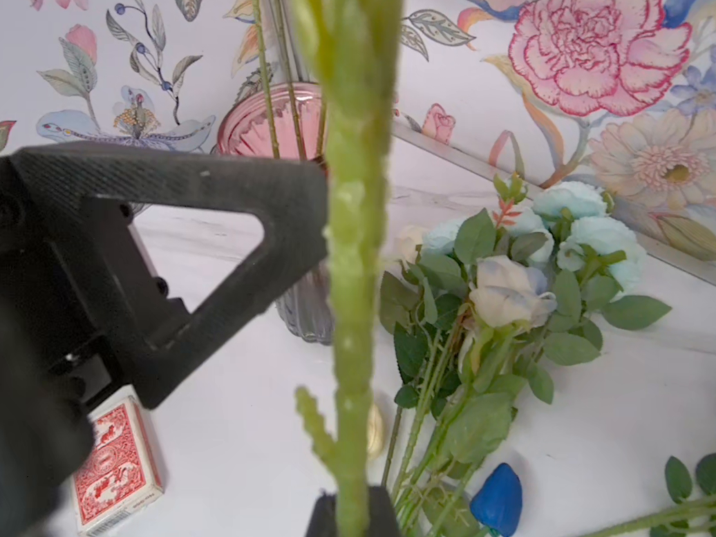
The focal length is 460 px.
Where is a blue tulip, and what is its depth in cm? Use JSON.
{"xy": [497, 504], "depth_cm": 33.3}
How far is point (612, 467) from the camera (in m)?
0.36
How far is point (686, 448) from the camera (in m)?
0.36
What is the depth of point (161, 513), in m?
0.39
